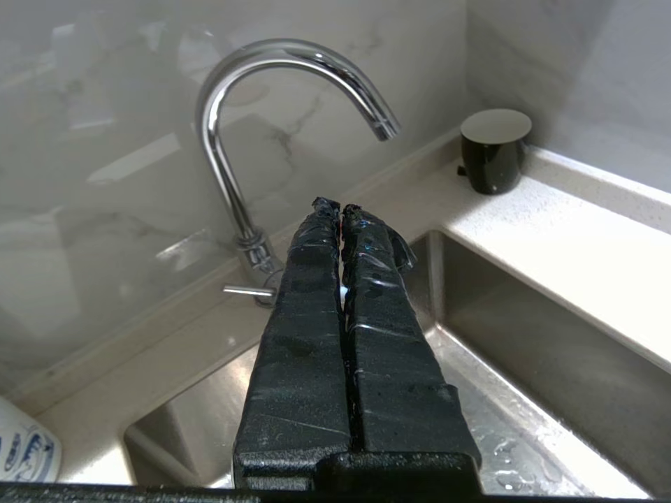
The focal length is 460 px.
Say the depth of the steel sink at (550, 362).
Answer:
0.608 meters
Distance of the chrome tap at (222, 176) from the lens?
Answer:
0.483 meters
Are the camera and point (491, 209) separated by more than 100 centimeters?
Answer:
nope
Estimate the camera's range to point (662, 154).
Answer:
0.552 meters
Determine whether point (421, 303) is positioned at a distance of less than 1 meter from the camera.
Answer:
yep
